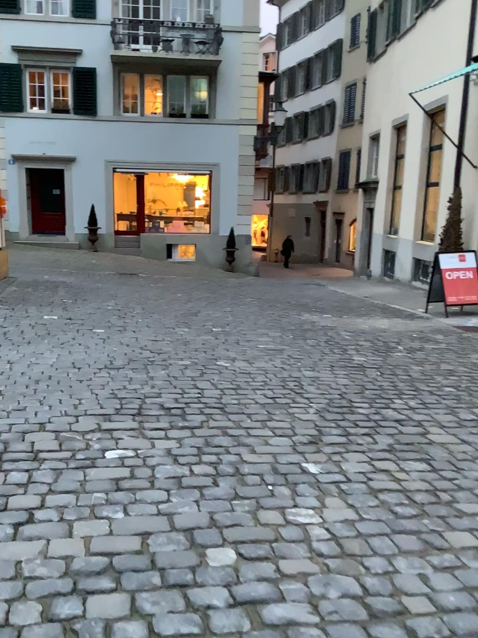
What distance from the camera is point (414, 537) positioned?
8.78 feet

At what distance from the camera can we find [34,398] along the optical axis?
415cm

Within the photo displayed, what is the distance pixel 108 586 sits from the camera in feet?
7.19

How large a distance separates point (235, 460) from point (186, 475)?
34cm

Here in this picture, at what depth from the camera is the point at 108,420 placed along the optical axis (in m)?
3.88

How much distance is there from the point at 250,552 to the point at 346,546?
1.28 ft

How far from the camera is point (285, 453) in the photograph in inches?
140

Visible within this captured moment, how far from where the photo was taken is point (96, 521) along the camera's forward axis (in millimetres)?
2640

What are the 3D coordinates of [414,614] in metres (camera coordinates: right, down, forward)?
(0.58, 0.97, 2.14)

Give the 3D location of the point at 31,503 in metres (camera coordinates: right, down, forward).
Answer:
(-0.89, 0.79, 2.75)

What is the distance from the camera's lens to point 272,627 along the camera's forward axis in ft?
6.67

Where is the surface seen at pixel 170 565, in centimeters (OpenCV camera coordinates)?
(-25, 90, 235)

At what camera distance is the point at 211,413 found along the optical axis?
4131 mm

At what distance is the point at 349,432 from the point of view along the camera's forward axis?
13.0 ft
